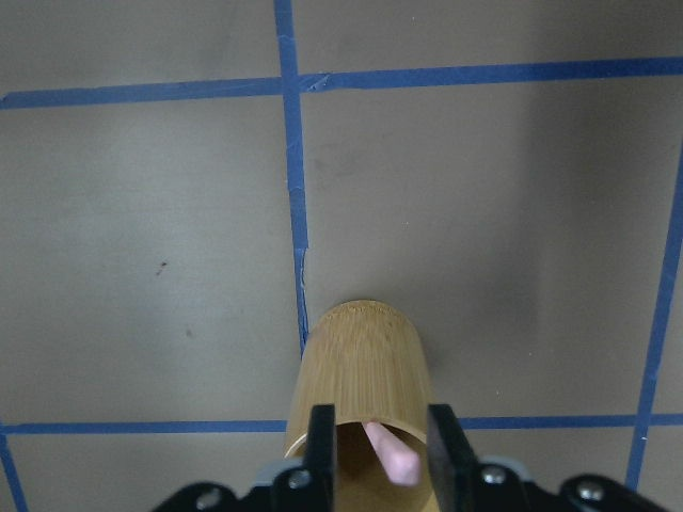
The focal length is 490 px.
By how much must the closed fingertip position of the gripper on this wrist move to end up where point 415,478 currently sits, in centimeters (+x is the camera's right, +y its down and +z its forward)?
(0.6, -0.4, -3.7)

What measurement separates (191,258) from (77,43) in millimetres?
144

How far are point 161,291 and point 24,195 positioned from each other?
10.6cm

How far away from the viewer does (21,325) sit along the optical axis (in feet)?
1.14

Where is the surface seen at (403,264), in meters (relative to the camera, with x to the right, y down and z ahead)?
(0.037, 0.007, 0.324)

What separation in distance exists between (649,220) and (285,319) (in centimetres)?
24.3

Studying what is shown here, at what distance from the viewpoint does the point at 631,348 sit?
33.7 cm

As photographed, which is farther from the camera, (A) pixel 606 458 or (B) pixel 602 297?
(A) pixel 606 458

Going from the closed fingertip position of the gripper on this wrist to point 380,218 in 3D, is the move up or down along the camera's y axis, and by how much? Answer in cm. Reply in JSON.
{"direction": "up", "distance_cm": 8.2}

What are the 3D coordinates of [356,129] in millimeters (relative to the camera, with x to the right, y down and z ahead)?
(6, -75, 298)

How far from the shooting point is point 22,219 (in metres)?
0.32

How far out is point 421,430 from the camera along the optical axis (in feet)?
0.72

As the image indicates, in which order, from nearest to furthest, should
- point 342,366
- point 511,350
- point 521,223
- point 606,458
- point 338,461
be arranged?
point 342,366 < point 338,461 < point 521,223 < point 511,350 < point 606,458

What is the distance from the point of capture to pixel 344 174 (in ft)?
1.01

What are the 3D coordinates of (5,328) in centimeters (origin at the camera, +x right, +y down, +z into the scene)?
(-24.4, 5.4, 35.0)

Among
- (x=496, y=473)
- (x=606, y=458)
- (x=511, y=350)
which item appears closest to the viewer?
(x=496, y=473)

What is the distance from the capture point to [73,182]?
315mm

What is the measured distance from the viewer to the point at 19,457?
1.265 feet

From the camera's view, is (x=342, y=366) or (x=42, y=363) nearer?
(x=342, y=366)

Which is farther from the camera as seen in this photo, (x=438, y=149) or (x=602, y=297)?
(x=602, y=297)

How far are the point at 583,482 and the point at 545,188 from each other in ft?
0.75

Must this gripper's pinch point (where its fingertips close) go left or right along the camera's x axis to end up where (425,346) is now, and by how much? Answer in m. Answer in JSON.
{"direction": "right", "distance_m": 0.043}

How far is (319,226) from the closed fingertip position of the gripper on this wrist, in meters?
0.18

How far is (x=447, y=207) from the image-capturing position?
31.1 centimetres

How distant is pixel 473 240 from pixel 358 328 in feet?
0.31

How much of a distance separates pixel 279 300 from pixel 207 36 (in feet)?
0.55

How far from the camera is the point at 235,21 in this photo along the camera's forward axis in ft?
0.93
